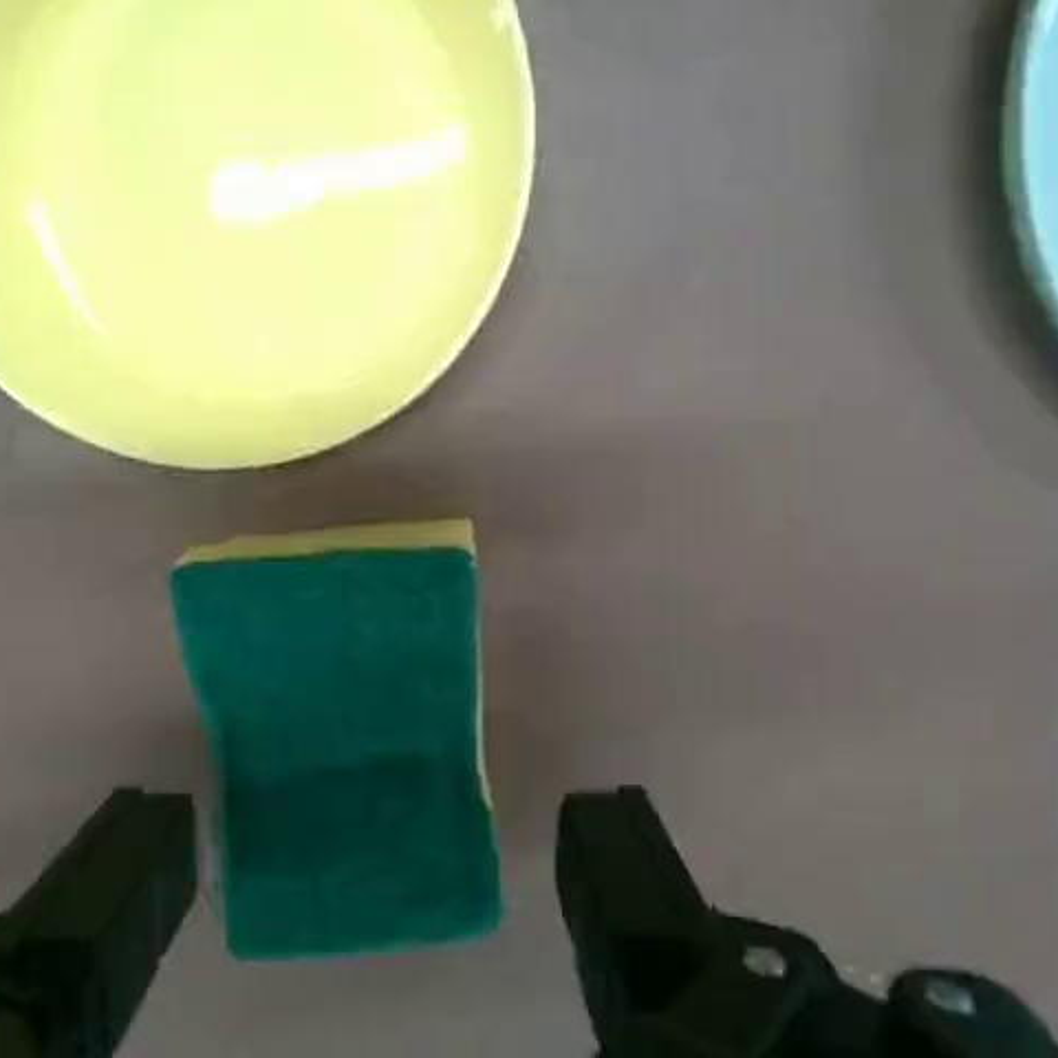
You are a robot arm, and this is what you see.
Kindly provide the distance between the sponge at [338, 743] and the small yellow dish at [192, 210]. 0.12 m
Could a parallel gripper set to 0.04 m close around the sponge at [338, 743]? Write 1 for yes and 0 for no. 0
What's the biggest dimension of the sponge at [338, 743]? 0.10 m
